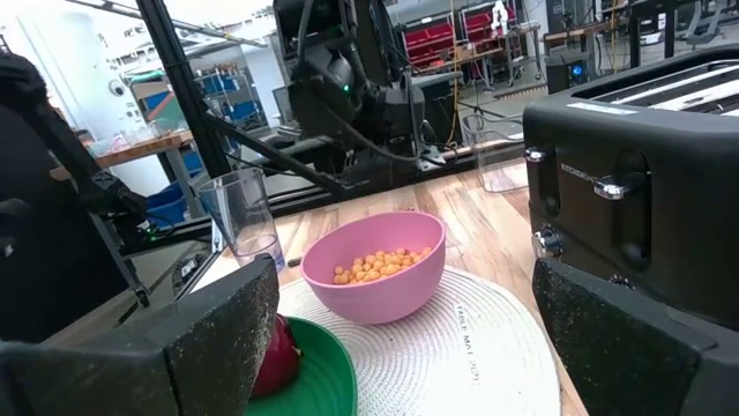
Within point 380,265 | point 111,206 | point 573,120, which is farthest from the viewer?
point 111,206

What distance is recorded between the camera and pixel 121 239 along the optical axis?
34.26 inches

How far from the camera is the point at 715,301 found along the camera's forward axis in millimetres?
219

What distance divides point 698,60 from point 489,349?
1.288 feet

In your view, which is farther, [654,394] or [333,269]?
[333,269]

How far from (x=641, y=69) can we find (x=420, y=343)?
0.389 metres

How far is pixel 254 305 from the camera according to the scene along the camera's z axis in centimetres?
9.5

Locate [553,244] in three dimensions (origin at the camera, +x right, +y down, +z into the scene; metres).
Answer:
(0.185, 0.034, 0.377)

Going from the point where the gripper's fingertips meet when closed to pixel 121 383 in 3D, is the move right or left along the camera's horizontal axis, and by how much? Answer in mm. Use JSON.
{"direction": "left", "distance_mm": 45}

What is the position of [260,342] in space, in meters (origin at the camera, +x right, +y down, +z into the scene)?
(-0.028, 0.034, 0.097)

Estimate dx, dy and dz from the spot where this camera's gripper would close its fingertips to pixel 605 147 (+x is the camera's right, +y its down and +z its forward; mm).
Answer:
(158, -63, 156)

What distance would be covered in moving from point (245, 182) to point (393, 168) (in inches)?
13.33

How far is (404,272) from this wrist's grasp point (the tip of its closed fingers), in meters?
0.224

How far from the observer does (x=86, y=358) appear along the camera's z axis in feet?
0.151

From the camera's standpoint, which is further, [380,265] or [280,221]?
[280,221]

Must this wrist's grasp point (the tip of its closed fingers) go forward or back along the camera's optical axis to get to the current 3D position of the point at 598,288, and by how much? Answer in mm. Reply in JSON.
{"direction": "back", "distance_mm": 24}

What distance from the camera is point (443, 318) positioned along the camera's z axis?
36.1 cm

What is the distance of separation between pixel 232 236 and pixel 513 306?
383mm

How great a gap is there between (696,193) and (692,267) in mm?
48

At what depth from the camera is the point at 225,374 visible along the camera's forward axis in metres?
0.081

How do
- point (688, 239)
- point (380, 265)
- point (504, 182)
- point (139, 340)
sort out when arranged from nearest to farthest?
1. point (139, 340)
2. point (688, 239)
3. point (380, 265)
4. point (504, 182)

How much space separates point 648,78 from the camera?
0.406m

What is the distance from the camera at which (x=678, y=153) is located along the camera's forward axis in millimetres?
208

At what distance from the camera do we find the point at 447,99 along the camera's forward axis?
56.99 inches

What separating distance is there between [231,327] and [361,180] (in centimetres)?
72.6

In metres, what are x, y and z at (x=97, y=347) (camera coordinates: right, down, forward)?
(-0.042, 0.021, 0.058)

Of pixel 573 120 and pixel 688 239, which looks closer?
pixel 688 239
